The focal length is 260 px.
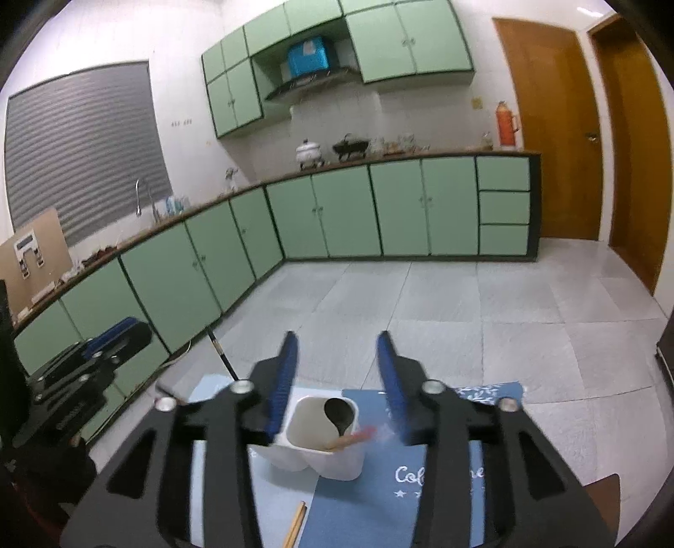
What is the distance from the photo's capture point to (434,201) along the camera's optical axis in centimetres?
159.0

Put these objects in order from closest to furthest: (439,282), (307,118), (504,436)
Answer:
(504,436) → (439,282) → (307,118)

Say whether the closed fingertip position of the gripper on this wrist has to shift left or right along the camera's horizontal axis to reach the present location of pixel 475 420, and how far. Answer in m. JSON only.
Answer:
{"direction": "right", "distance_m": 0.042}

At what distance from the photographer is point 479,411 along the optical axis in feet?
0.22

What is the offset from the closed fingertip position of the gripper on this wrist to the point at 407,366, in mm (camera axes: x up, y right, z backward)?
(1, 27, 33)

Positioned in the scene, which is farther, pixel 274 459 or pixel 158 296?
pixel 158 296

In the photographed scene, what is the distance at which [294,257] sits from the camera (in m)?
2.33

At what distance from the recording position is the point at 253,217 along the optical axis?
1.97 m

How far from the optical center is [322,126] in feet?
6.91

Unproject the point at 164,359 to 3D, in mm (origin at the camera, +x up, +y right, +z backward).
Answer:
(-515, -1067, -1262)

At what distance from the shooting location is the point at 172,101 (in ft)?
5.08

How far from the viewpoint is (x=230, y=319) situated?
1686 millimetres

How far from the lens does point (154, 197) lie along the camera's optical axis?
1613mm

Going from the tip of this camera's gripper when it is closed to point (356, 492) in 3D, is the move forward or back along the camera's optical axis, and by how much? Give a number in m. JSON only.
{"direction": "forward", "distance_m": 0.116}

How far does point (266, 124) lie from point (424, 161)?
1.65 meters

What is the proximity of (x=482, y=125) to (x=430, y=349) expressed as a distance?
177.1 cm

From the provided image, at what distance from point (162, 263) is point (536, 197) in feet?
7.72

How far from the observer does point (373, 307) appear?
1.48 m

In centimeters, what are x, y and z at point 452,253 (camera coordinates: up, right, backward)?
(16.1, 81.4, -171.6)

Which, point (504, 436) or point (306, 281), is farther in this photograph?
point (306, 281)

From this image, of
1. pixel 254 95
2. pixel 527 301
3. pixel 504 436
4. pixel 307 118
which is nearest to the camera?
pixel 504 436

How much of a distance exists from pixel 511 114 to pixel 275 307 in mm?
2109

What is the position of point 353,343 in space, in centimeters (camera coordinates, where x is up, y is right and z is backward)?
(-33.5, 7.7, -125.3)

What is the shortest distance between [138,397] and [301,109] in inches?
104.42

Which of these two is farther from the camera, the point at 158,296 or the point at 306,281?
the point at 306,281

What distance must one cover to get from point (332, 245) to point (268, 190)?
28.63 inches

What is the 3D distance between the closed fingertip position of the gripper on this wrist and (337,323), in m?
1.31
